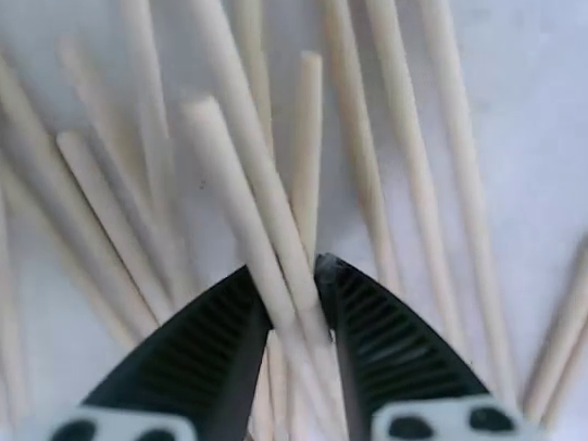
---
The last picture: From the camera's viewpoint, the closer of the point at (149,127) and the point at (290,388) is the point at (149,127).
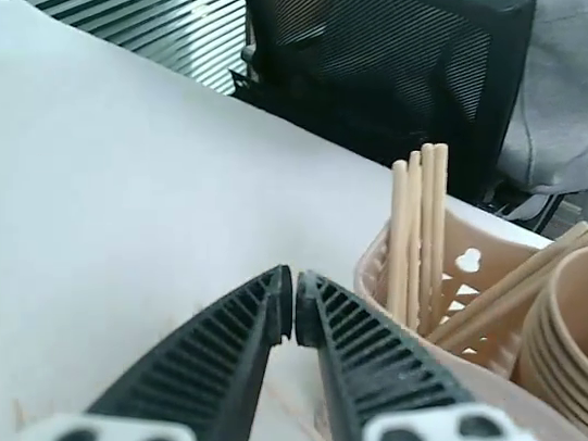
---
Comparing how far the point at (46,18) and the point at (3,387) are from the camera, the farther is the point at (46,18).
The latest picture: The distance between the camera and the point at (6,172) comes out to 459 mm.
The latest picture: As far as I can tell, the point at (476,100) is 489 mm from the camera.
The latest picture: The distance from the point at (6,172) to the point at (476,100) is 453 mm.
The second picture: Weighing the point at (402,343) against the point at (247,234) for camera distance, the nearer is the point at (402,343).
